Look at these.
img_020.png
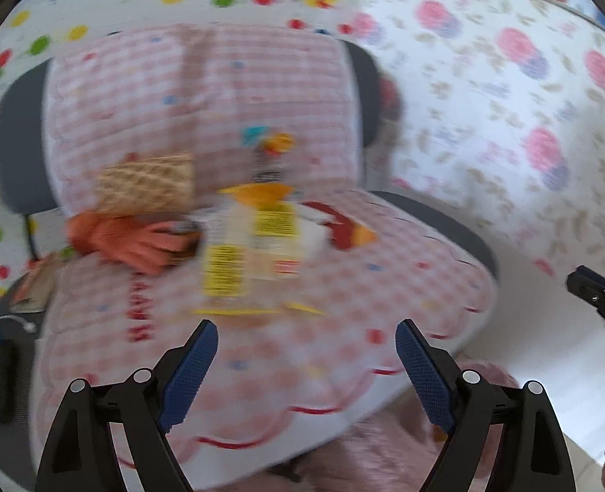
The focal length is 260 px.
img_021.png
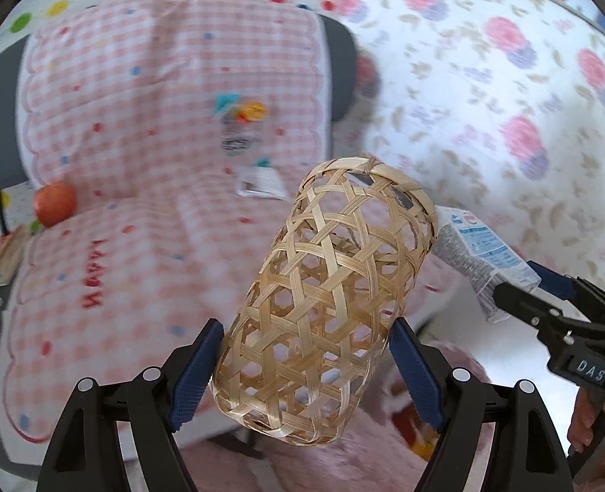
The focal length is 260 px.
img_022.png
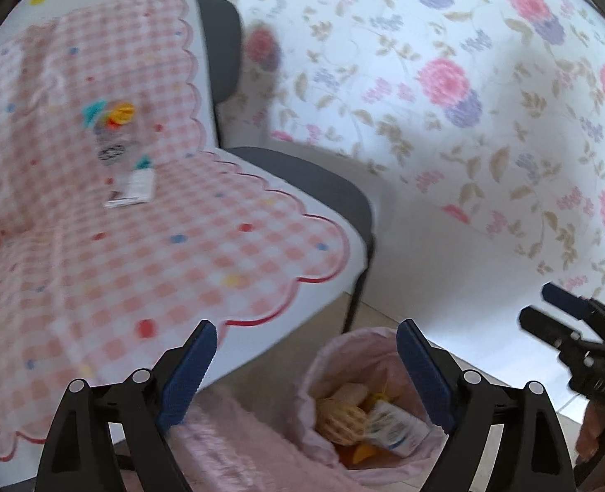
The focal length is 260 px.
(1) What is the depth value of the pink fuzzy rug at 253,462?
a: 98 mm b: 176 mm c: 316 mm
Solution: b
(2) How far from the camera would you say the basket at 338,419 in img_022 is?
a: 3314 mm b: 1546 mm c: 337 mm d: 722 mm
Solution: c
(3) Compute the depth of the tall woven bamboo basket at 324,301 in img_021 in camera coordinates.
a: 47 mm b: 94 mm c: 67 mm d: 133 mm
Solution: b
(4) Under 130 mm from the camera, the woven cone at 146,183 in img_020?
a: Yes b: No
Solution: b
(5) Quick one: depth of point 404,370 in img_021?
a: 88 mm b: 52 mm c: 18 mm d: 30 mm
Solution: a
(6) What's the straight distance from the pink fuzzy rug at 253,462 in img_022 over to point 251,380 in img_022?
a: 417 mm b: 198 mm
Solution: a
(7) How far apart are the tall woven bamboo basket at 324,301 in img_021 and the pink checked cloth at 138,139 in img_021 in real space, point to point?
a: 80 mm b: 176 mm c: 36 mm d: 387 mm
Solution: d
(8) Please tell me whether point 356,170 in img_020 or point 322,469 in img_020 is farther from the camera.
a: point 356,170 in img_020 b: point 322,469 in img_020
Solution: a
